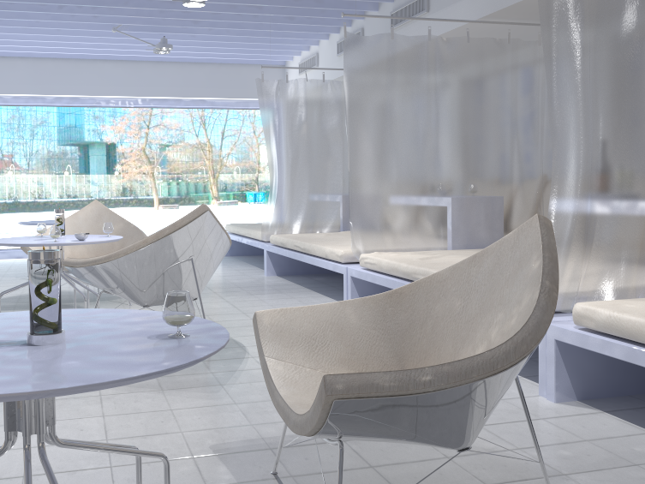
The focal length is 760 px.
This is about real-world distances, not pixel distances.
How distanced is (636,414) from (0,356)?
7.53ft

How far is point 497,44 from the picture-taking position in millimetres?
5352

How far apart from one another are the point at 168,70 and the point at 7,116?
2.77m

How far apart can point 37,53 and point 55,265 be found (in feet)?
27.4

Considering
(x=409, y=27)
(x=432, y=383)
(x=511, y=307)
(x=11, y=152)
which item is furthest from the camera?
(x=11, y=152)

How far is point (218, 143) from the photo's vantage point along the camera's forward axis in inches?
455

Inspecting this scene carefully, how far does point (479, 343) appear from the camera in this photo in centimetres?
198

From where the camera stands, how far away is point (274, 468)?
2244mm

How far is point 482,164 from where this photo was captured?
538 centimetres

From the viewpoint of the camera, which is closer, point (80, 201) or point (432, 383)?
point (432, 383)

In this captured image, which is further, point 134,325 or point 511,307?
point 511,307

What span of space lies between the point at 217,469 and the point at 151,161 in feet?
31.0

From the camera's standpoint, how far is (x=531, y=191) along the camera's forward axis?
549 centimetres

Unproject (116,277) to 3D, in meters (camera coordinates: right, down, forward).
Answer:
(-1.06, 0.18, 3.89)

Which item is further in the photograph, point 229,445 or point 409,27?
point 409,27

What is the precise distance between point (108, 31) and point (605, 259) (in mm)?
6322

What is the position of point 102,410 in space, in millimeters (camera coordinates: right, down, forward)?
(-837, 641, 2874)

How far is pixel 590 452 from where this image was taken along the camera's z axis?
2434 millimetres

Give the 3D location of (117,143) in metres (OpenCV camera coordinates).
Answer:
(-3.04, -1.46, 11.09)

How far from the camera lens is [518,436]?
8.49ft

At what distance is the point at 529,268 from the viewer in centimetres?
193

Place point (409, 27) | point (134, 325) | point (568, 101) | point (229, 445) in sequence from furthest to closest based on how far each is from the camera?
point (409, 27), point (568, 101), point (229, 445), point (134, 325)

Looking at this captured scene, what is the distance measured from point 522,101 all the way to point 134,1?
351 cm
